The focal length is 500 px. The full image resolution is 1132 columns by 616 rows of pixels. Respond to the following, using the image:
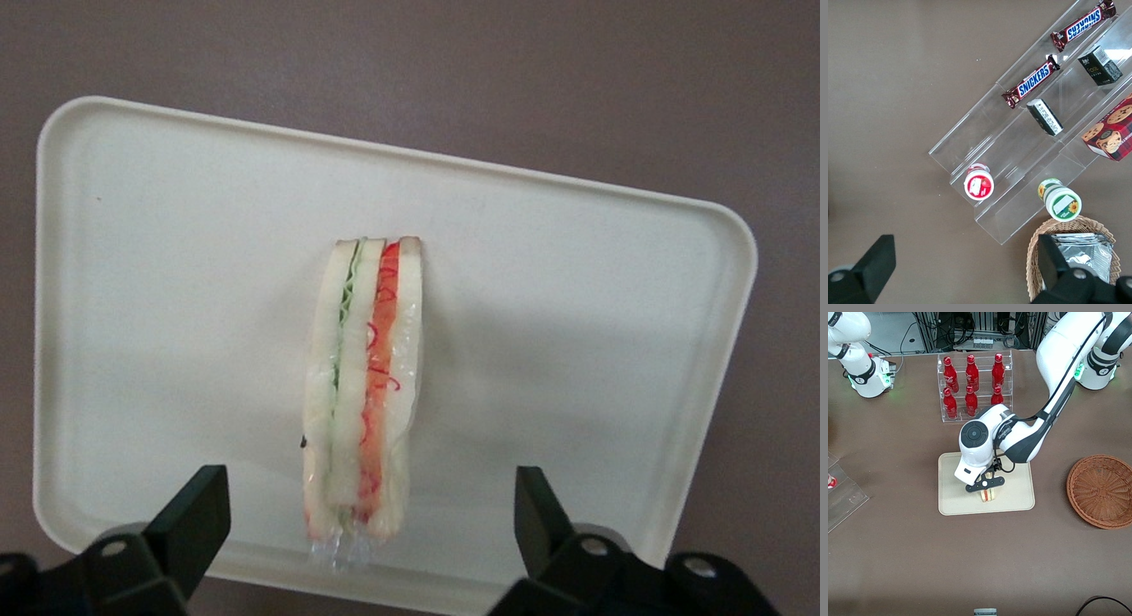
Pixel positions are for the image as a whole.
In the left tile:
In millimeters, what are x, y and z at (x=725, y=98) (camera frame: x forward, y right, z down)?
(248, 156, -108)

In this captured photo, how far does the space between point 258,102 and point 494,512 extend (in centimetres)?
26.3

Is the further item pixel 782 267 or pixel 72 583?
pixel 782 267

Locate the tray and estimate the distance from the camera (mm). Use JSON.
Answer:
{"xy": [577, 296], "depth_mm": 267}

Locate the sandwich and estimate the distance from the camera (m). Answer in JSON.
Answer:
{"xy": [362, 400], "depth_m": 0.218}

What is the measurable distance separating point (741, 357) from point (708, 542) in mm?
114

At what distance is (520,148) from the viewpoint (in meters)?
0.255

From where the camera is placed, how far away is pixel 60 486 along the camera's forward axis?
29.8 cm

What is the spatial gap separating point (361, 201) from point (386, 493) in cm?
14.5

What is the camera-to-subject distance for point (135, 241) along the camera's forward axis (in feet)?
0.879

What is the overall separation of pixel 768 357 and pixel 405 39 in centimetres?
25.8

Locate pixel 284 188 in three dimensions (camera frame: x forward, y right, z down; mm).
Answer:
(260, -67, -66)

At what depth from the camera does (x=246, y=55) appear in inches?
9.86

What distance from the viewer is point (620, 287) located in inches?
10.47

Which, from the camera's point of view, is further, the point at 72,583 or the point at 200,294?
the point at 200,294

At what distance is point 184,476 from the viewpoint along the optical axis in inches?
11.61

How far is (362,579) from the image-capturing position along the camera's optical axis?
0.304m

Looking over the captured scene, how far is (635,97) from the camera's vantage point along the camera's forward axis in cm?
24.9

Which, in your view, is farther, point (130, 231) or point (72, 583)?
point (130, 231)
